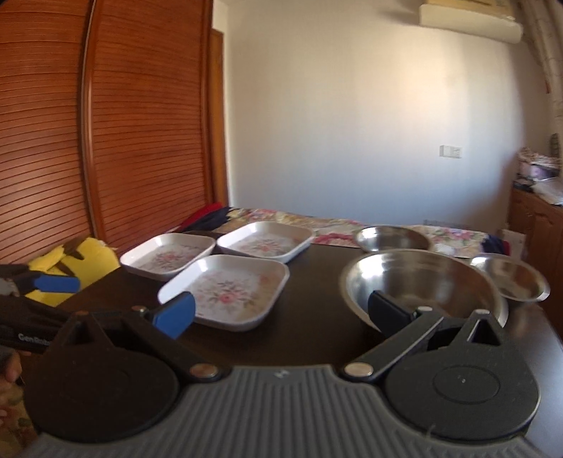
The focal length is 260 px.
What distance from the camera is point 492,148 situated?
1512 mm

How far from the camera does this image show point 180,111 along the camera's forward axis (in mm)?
1086

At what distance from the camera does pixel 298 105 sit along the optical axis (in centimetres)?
201.0

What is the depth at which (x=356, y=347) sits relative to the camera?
0.217 meters

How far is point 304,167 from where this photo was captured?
215.0 centimetres

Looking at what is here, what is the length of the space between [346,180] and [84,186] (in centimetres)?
182.2

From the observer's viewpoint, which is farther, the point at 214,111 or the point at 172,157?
the point at 214,111

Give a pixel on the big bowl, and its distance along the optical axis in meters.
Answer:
(424, 286), 0.289 meters

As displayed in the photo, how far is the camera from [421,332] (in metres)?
0.070

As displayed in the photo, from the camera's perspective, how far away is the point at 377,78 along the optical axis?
67.81 inches

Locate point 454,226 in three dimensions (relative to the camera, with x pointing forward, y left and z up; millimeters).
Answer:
(1812, -1411, 27)

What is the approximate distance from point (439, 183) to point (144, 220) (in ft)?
6.563

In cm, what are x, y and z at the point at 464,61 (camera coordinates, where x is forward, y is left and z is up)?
(138.5, -144.6, 133.8)

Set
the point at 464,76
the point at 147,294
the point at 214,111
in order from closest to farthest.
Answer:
the point at 147,294
the point at 214,111
the point at 464,76

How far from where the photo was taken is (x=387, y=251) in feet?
0.968

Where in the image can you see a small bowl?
[509,278]

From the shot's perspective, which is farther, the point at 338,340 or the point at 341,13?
the point at 341,13

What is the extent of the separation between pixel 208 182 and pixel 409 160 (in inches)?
58.57

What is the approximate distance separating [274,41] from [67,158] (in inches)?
78.86
